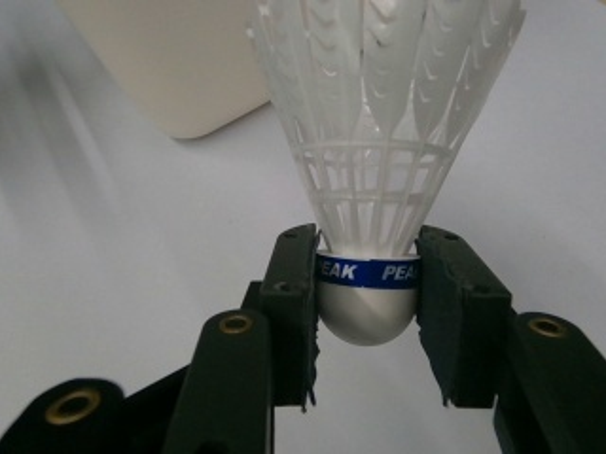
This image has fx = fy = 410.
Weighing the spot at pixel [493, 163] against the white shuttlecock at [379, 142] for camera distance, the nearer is the white shuttlecock at [379, 142].
